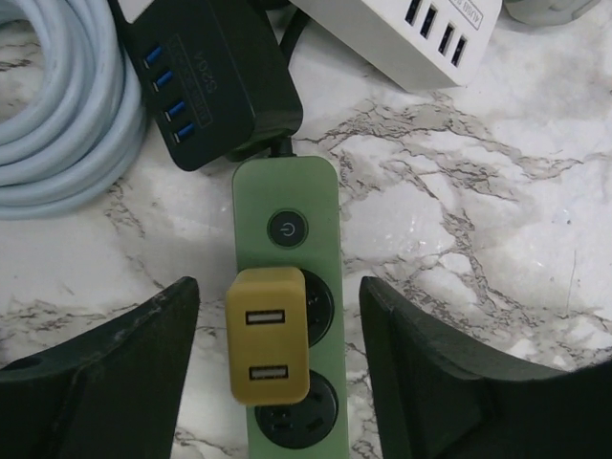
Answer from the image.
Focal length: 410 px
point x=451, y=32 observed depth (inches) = 6.5
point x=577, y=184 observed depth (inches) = 8.7
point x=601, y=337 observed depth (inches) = 9.0
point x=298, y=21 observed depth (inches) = 7.7
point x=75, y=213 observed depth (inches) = 7.7
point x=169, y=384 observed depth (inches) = 4.4
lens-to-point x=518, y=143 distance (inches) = 8.5
